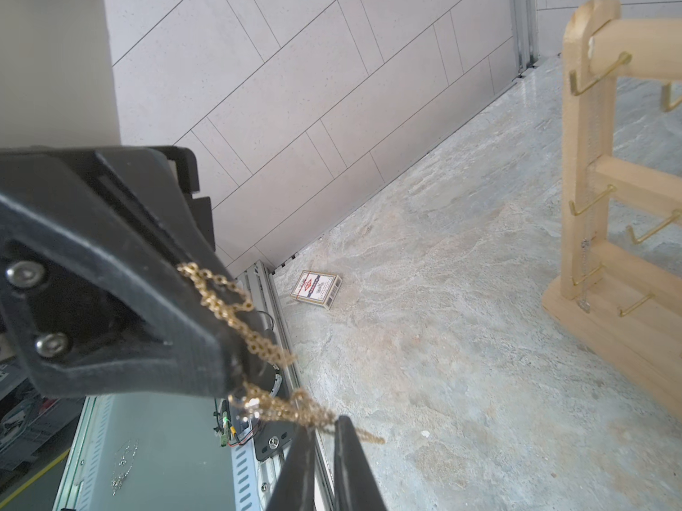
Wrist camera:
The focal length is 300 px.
Prompt: Still short of the jewelry display stand at 647,343 after the jaws advance 40 cm straight ahead?
(A) No
(B) Yes
Response: A

Prompt: Check whether the jewelry display stand at 647,343 lies right of the TCP.
(A) No
(B) Yes
Response: B

